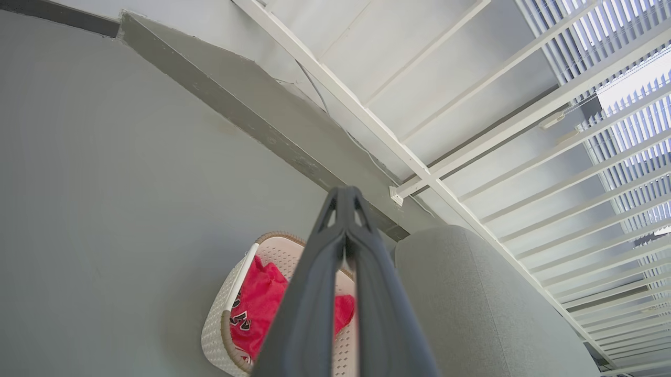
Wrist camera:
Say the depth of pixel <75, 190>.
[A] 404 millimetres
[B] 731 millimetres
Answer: [A]
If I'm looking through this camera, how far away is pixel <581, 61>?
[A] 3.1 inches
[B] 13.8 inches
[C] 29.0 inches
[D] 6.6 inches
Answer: [C]
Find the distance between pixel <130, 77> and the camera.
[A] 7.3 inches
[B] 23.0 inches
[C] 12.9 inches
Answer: [B]
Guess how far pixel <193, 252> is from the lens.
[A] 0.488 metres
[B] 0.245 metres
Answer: [A]
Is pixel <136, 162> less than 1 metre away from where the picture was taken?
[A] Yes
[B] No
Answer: [A]
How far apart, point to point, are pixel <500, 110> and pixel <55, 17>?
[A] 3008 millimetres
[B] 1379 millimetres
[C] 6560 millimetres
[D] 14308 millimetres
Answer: [B]
